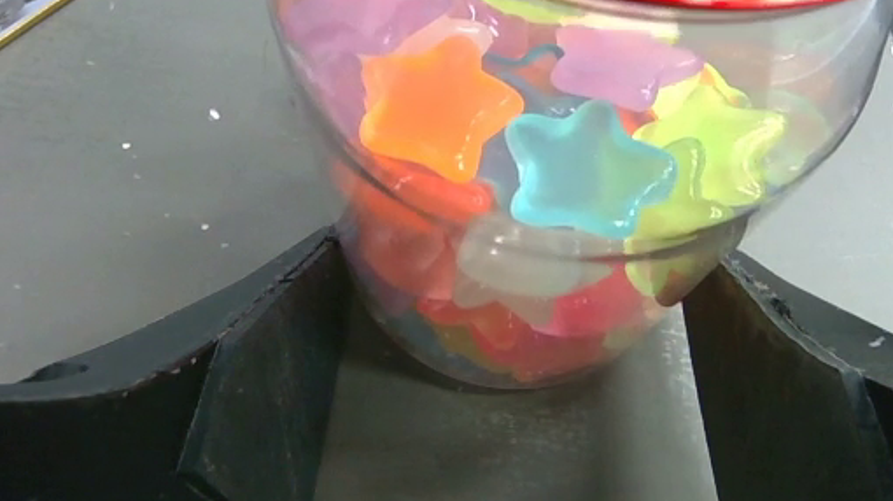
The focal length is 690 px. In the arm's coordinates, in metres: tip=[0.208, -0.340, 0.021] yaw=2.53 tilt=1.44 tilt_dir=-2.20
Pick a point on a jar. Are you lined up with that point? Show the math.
Jar: pixel (548, 146)
Where the gripper would land if it went straight down: (508, 265)
Error right in the image: about -0.003 m
Error up in the image: about -0.020 m (measured parallel to the ground, though from here the point appears above the landing spot)
Image right, in the arm's axes = (cos(yaw), sin(yaw)) = (cos(2.53), sin(2.53)) = (-0.819, 0.574)
Image up, in the arm's axes = (-sin(yaw), cos(yaw)) = (-0.574, -0.819)
Move = error right * image right + error up * image up = -0.003 * (-0.819, 0.574) + (-0.020) * (-0.574, -0.819) = (0.014, 0.015) m
New position = tip + move = (0.208, -0.340) + (0.014, 0.015) = (0.222, -0.325) m
Length of the move = sqrt(0.014^2 + 0.015^2) = 0.021 m
Lined up (within 0.02 m)? 0.021 >= 0.02, so no
